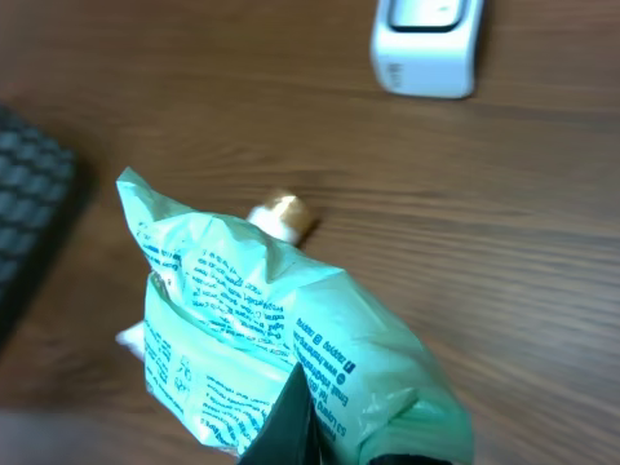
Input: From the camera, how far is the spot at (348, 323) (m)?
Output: 0.083 meters
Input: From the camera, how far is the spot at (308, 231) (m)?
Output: 0.414 meters
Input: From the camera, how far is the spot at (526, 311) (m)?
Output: 0.305 meters
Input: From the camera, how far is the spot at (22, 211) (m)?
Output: 0.507 meters
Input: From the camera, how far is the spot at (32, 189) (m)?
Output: 0.507 meters
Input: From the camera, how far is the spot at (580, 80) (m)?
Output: 0.341 meters
